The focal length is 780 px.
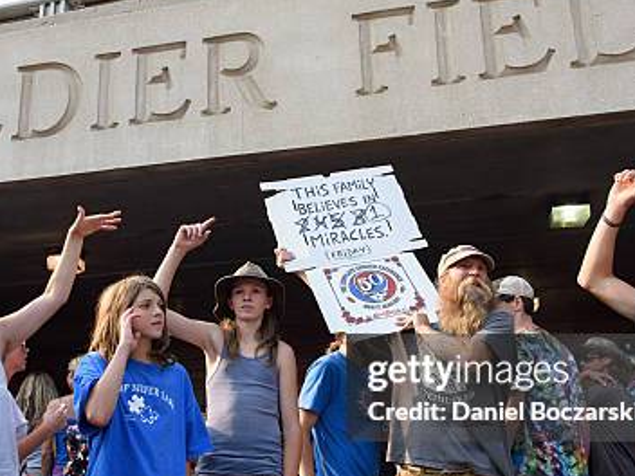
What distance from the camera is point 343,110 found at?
583 centimetres

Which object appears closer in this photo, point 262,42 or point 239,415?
point 239,415

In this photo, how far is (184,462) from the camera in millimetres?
3313

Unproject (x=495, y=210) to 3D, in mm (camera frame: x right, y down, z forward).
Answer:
(1721, -268, 7849)

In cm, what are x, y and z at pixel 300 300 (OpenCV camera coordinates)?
(-23, 80, 1011)

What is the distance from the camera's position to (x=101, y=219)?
143 inches

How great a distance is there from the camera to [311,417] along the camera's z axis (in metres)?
4.10

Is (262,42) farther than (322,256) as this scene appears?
Yes

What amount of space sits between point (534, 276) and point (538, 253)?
2.73 feet

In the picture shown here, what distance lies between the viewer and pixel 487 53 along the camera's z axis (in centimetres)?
572

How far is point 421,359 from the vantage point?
11.8 feet

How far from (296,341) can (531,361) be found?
24.8 ft

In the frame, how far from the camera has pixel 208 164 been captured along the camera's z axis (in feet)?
19.9

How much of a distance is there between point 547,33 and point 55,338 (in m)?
8.72

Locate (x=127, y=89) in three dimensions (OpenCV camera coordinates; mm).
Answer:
(-1501, -1174, 6113)

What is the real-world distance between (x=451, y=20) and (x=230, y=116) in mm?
1755

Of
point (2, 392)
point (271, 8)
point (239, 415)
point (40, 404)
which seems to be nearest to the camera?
point (2, 392)

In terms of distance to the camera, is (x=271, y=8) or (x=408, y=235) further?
(x=271, y=8)

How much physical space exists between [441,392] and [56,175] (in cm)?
386

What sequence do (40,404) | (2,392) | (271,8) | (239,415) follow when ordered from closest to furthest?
(2,392), (239,415), (40,404), (271,8)

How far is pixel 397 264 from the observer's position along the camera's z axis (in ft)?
13.1

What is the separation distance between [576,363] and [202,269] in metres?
5.65

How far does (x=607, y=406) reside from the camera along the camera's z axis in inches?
188
